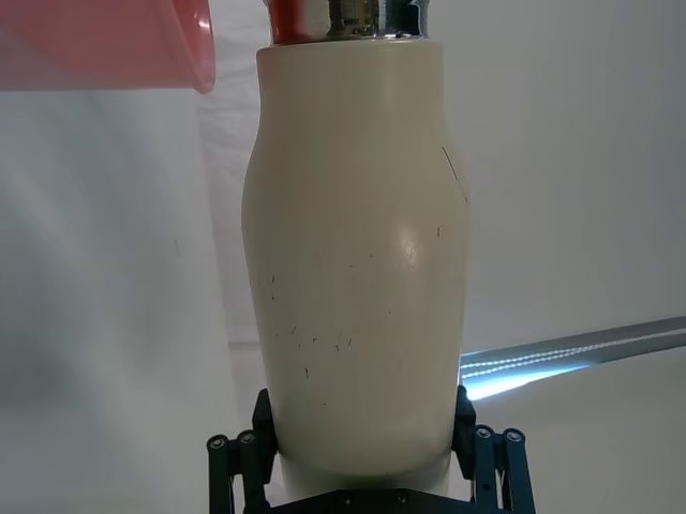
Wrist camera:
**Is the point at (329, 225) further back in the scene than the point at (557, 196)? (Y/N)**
N

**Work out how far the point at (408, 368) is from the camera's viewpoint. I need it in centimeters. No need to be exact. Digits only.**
12

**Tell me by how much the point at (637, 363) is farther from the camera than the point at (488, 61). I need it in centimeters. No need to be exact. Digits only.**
19

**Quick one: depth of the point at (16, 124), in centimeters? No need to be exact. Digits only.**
16

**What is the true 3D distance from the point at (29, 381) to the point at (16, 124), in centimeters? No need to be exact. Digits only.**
10

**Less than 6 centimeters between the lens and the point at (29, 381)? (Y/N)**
N

